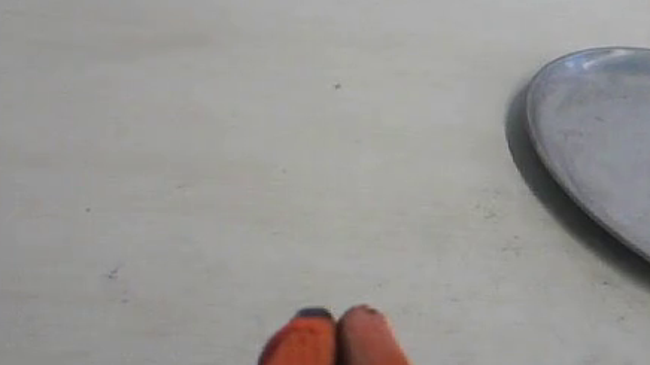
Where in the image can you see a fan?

There isn't a fan in this view.

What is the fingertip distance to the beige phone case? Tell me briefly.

The camera can't see the beige phone case from here.

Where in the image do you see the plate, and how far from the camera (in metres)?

(634, 161), 0.397 metres

